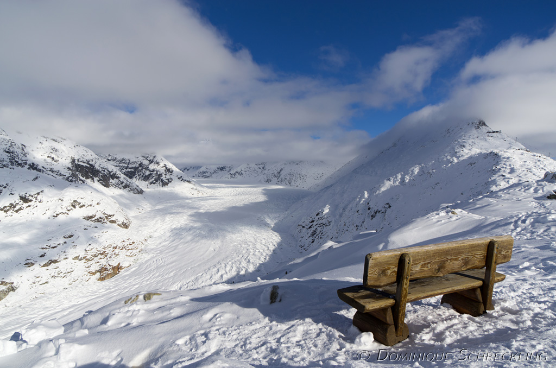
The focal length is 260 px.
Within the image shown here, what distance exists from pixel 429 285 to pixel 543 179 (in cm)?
1408

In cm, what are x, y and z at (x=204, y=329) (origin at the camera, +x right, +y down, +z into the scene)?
(-110, 218, 387)

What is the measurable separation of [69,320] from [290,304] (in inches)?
484

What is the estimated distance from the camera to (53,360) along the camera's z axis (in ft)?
10.7

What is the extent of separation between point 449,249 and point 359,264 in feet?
14.1

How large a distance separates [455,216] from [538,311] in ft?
23.4

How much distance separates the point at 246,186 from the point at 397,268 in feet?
208

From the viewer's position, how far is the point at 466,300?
382 centimetres

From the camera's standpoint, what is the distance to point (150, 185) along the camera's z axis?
168 ft

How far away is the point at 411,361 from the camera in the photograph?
2.82 m

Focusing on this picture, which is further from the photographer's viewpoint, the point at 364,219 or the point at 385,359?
the point at 364,219

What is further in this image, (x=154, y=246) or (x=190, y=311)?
(x=154, y=246)

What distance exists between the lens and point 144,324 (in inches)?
177

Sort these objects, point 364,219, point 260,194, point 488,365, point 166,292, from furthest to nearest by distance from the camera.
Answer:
1. point 260,194
2. point 364,219
3. point 166,292
4. point 488,365

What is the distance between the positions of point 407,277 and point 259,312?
7.95ft

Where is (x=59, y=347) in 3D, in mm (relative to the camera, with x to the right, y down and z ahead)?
(-2943, 2204, 3484)

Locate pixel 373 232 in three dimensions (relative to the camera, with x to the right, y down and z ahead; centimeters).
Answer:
(489, 247, 1329)

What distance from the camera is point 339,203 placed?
23422 mm

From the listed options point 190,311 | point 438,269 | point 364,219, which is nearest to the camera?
point 438,269

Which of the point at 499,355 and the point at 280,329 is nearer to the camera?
the point at 499,355

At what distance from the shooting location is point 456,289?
3.40 meters

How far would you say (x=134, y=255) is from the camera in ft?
63.7

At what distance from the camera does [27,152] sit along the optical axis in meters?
30.4
